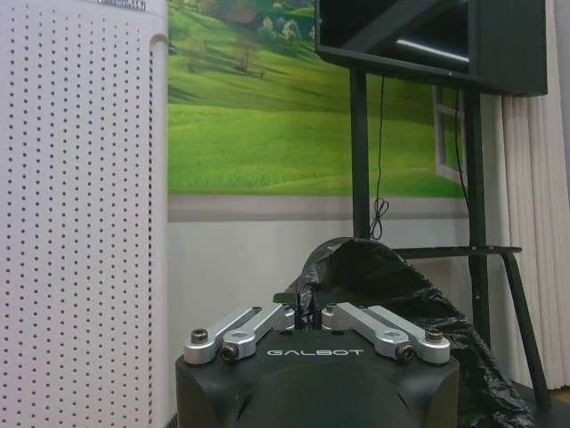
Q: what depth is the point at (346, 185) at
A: 1.28 m
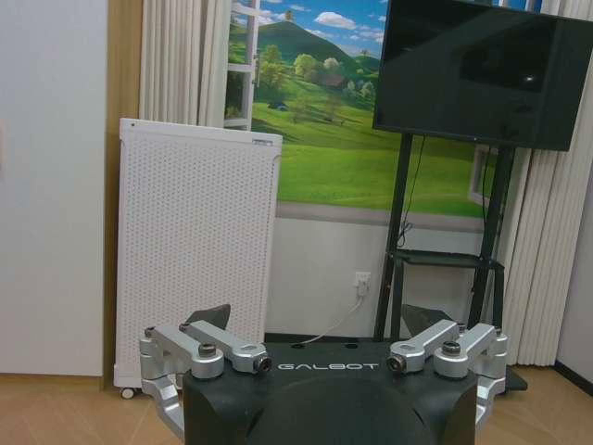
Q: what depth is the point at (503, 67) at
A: 1.59 m
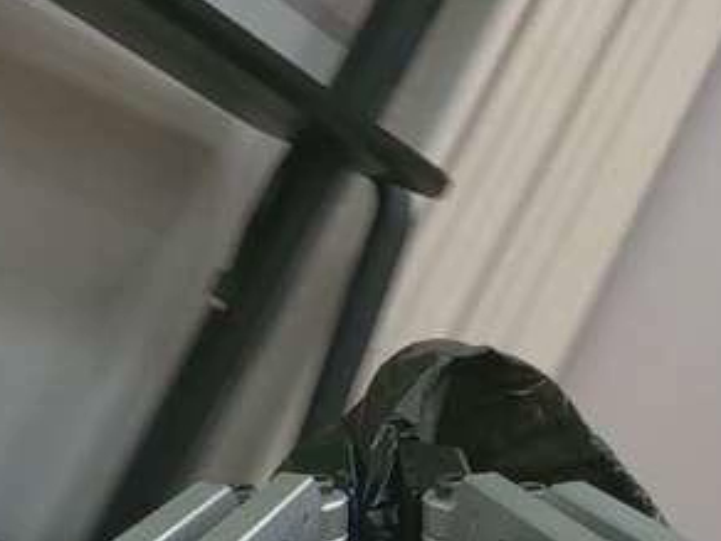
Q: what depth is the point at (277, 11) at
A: 0.98 m
